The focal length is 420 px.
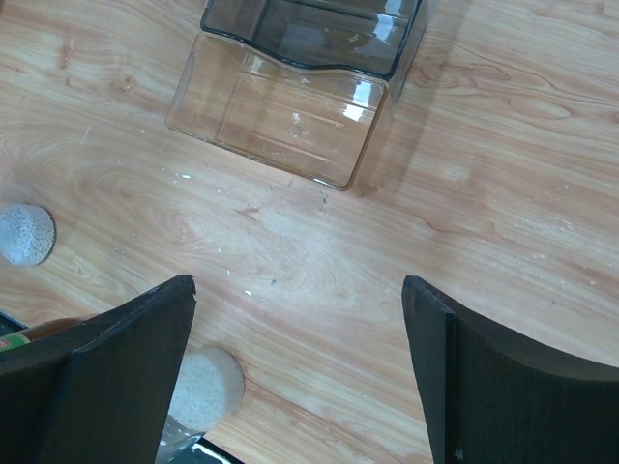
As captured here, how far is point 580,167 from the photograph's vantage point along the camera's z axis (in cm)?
29.9

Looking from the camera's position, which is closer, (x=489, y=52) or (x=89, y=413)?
(x=89, y=413)

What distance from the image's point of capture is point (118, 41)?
42.9 cm

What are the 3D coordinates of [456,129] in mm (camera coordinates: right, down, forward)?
(116, -81, 326)

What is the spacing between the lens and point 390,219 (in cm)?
33.7

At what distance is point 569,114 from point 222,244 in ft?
0.978

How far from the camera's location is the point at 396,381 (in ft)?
1.074

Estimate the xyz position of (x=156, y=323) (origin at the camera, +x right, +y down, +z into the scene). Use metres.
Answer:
(-0.042, 0.025, 0.114)

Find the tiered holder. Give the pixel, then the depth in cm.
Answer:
(280, 106), 37.0 cm

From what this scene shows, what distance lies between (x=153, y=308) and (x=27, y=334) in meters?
0.226

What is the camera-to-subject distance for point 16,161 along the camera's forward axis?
459mm

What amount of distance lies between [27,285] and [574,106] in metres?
0.538

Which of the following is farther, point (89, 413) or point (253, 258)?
point (253, 258)

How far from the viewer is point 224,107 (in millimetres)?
386

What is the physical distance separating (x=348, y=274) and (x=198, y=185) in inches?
6.45

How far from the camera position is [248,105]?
38.0cm

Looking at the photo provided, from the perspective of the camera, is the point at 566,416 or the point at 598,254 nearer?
the point at 566,416

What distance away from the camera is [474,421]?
8.4cm
